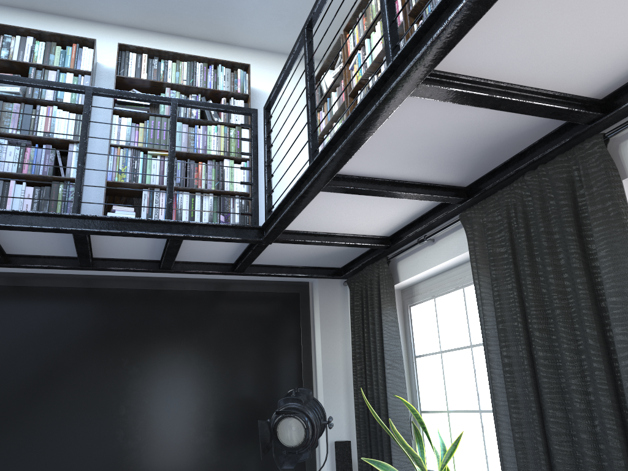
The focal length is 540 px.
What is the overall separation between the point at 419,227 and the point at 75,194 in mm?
2013

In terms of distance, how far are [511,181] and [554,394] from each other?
974mm

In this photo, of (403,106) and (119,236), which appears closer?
(403,106)

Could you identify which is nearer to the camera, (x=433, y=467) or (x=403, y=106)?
(x=403, y=106)

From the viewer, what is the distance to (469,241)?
9.05ft

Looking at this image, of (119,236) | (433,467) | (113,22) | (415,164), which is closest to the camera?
(415,164)

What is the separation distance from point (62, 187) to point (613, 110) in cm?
329

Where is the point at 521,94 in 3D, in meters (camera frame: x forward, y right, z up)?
(1.96, 0.75, 0.43)

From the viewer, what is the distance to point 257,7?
441 centimetres

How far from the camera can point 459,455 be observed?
3102 mm

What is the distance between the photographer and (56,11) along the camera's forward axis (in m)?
4.36

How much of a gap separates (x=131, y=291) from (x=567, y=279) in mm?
3003

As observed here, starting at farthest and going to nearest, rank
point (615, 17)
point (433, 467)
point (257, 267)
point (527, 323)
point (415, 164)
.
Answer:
point (257, 267) → point (433, 467) → point (415, 164) → point (527, 323) → point (615, 17)

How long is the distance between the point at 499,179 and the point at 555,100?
63 centimetres

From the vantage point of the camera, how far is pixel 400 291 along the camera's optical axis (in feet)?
12.6

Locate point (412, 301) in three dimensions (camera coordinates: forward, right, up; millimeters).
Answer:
(3665, 664, -592)

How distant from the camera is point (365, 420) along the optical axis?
364cm

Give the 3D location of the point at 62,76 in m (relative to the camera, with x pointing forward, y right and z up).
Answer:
(3.95, -1.83, 1.00)

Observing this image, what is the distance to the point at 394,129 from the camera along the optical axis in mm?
2204

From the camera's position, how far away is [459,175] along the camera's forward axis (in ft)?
8.83

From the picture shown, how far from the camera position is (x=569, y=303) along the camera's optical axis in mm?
2107

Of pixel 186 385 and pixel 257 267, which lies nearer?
pixel 186 385

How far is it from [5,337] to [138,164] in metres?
1.46
